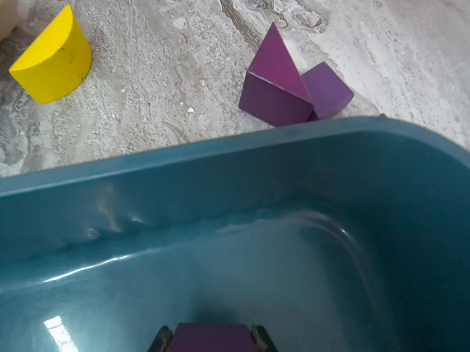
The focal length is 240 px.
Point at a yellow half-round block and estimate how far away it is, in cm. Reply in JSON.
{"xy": [51, 68], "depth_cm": 14.0}
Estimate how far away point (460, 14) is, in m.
0.195
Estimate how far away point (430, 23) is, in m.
0.190
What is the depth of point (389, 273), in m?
0.124
